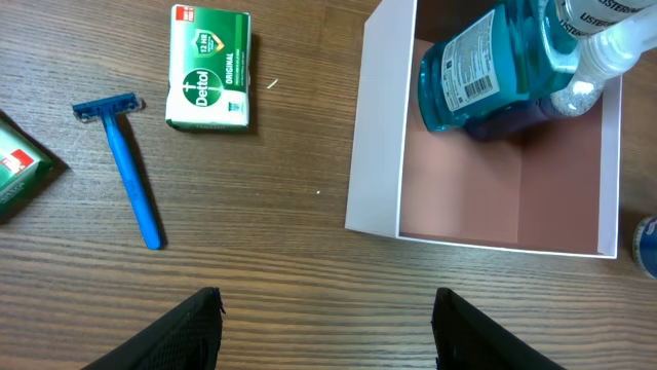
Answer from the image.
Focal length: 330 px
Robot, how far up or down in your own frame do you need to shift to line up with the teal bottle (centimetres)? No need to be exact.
Up 5 cm.
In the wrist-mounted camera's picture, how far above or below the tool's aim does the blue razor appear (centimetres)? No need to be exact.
Up 2 cm.
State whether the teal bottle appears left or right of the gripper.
Right.
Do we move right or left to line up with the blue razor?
Left.
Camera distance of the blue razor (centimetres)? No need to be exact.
About 23 cm.
